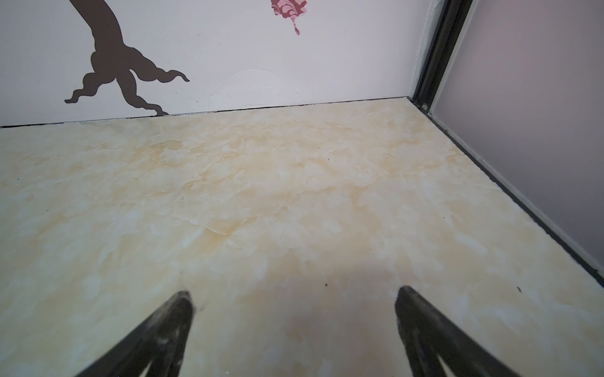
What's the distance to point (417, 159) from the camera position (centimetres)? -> around 29.4 cm
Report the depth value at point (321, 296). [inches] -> around 7.0 in
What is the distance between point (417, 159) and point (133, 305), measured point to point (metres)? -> around 0.352 m
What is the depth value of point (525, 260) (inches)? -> around 7.5 in
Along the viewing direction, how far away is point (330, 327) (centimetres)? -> around 16.1 cm
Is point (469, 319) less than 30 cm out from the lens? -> yes
